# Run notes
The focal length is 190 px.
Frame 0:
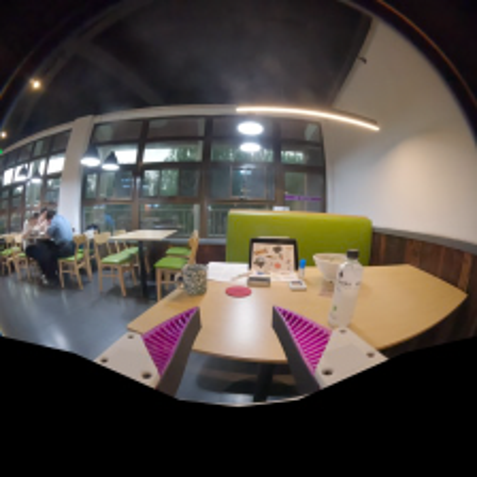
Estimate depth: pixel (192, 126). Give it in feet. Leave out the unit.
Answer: 10.2
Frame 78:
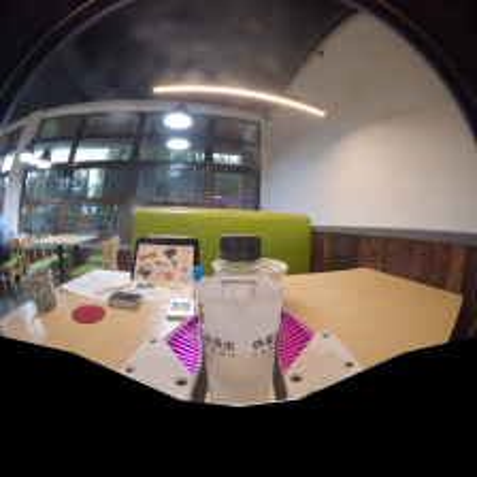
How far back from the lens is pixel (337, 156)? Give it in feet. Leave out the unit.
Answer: 4.5
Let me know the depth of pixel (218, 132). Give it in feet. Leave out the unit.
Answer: 9.8
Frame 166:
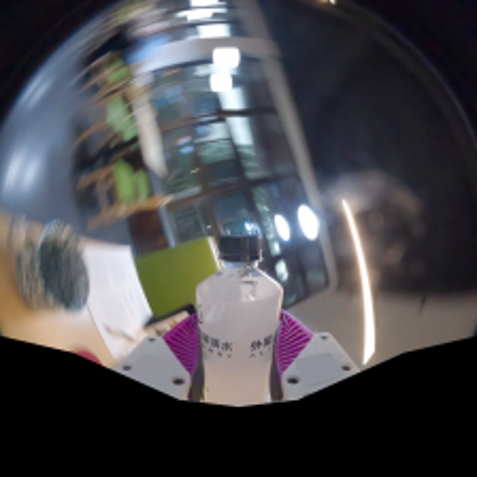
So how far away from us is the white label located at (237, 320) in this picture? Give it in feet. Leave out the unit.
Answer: 0.3
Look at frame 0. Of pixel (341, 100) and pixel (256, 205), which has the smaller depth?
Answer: pixel (341, 100)
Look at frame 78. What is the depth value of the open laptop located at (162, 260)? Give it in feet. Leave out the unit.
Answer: 2.0
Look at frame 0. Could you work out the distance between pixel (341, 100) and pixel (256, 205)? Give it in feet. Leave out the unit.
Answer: 8.1
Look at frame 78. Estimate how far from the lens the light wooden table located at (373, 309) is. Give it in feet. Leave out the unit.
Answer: 1.2
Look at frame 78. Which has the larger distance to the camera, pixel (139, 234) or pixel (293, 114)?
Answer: pixel (293, 114)
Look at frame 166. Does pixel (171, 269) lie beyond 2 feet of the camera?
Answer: Yes.
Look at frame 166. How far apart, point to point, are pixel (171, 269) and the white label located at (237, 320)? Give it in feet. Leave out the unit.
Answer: 3.3
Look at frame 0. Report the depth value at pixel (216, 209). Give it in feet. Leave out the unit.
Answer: 11.1
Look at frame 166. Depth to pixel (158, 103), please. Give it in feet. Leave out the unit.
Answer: 7.6
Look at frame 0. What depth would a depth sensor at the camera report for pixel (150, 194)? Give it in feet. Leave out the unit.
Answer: 10.6
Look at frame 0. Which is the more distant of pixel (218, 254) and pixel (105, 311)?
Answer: pixel (218, 254)
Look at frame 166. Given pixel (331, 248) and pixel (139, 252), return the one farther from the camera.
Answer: pixel (331, 248)
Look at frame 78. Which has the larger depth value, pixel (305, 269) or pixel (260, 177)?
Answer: pixel (260, 177)
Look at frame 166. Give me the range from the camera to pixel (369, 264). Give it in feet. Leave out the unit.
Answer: 7.7
